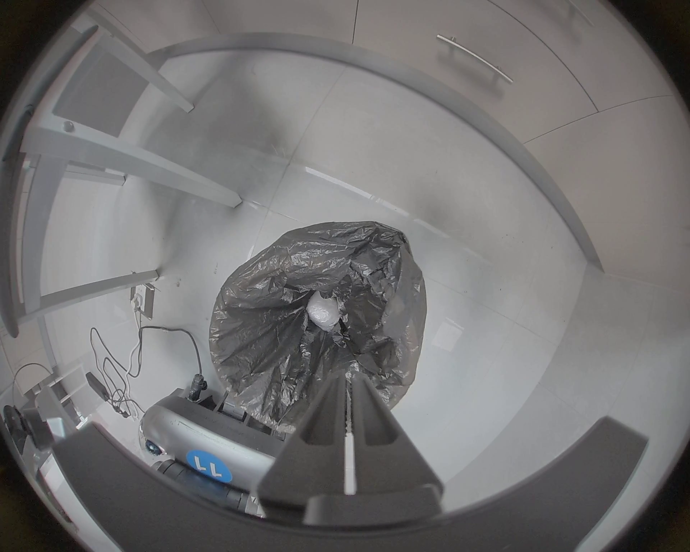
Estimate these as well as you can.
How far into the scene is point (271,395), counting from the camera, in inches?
~8.0 in.

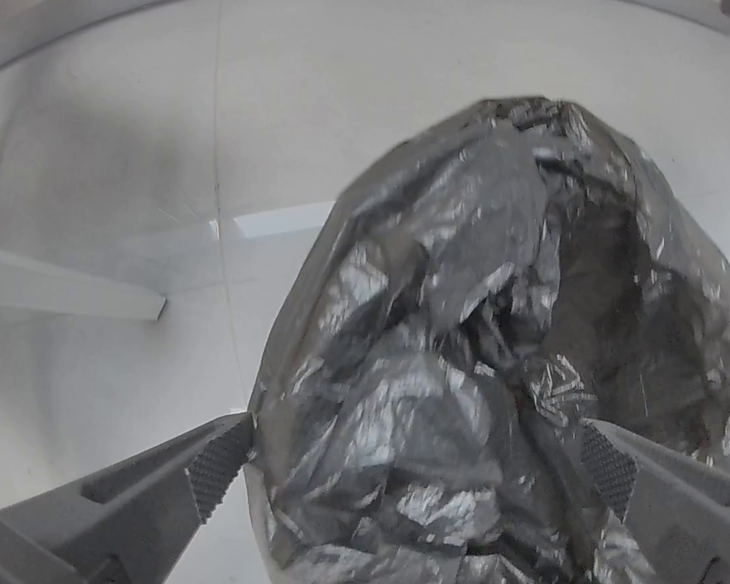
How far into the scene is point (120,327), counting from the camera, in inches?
~13.5 in.

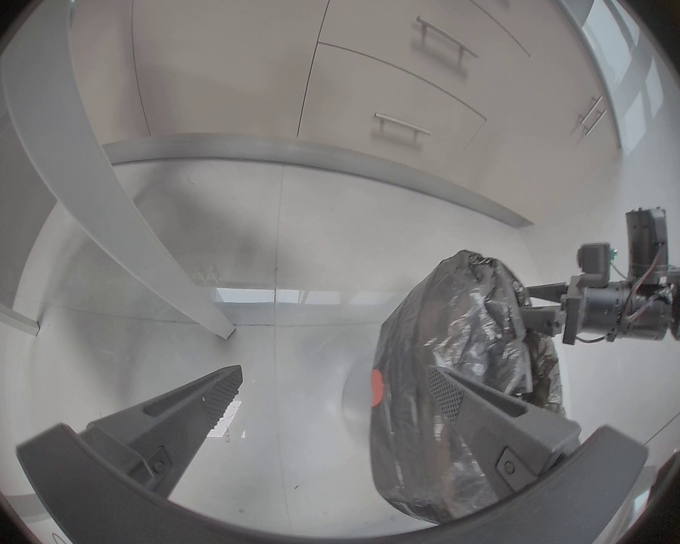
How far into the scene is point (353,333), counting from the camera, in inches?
~14.3 in.

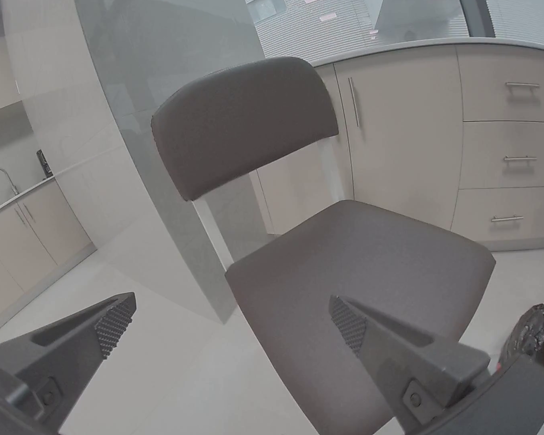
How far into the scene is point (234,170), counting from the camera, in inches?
~14.6 in.

